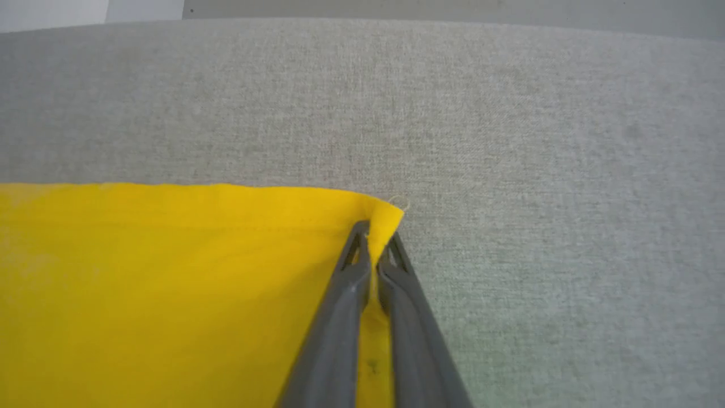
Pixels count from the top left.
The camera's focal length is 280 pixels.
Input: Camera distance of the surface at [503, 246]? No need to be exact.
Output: 0.10m
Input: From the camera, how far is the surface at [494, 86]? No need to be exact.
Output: 0.13m
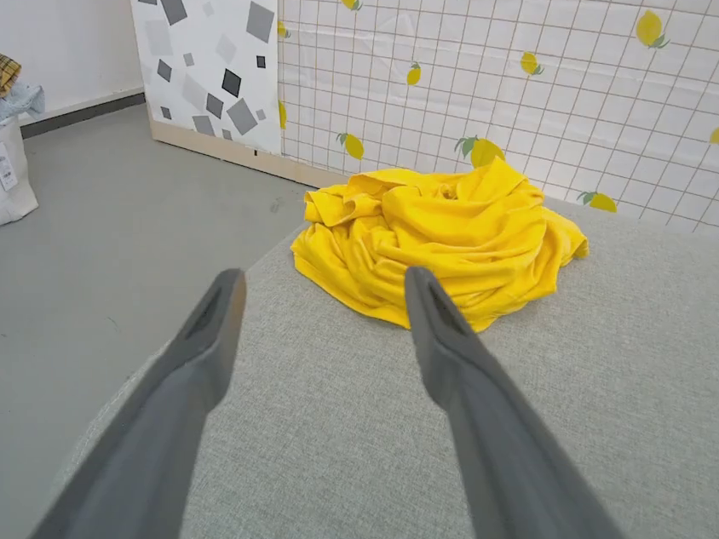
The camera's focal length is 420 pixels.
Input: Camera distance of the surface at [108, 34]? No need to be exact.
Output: 1.51m
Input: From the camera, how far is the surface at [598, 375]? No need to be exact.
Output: 0.28m
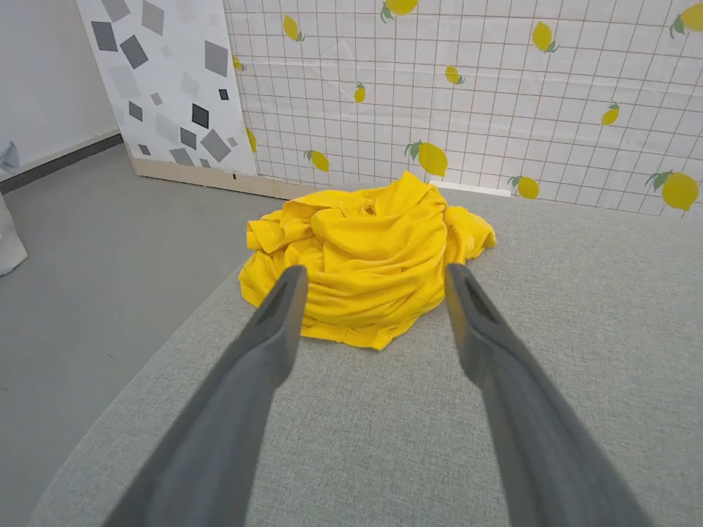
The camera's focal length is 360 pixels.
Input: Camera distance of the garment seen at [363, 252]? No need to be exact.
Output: 0.29m
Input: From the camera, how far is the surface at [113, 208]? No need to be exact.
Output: 1.29m
